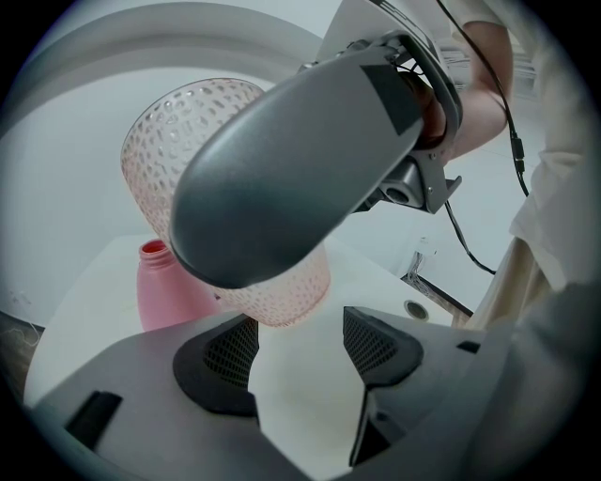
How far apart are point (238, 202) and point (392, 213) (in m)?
1.313

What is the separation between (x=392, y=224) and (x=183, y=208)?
139.3 centimetres

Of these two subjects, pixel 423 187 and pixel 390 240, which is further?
pixel 390 240

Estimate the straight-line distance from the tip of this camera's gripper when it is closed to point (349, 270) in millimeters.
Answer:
303

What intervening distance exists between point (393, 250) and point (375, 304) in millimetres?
1388

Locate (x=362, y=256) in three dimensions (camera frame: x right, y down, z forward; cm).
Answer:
(21.5, 5.7, 48.8)

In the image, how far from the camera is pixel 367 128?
0.039 m

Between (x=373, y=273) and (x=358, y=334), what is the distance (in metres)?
0.376

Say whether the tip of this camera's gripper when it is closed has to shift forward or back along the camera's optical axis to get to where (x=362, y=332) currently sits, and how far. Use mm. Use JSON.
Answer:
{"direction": "back", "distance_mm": 55}

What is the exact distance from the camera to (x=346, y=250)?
0.507 metres

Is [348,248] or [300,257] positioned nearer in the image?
[300,257]

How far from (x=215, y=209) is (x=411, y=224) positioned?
6.184 ft

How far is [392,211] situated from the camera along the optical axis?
1064 mm

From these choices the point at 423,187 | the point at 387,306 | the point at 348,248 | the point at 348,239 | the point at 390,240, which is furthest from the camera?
the point at 390,240

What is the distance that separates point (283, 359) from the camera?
14.9 cm

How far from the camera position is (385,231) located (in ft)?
3.682

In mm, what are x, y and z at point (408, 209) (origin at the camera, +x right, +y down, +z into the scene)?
(1085, -318, 1229)

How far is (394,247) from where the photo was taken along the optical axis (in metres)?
1.363

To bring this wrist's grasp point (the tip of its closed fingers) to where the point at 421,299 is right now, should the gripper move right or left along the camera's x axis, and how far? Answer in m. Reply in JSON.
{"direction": "right", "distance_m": 0.306}

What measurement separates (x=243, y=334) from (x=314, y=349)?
0.166 meters

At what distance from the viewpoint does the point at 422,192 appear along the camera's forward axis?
10.4 cm

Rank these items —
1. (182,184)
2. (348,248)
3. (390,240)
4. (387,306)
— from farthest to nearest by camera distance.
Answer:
1. (390,240)
2. (348,248)
3. (387,306)
4. (182,184)

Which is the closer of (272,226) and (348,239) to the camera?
(272,226)

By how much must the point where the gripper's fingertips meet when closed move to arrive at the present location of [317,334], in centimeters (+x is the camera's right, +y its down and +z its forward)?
(1.5, 9.1, 8.1)

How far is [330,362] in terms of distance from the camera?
153mm

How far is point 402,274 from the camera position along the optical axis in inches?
73.51

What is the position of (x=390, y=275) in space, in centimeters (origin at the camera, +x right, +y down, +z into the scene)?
(27.0, 11.0, 38.9)
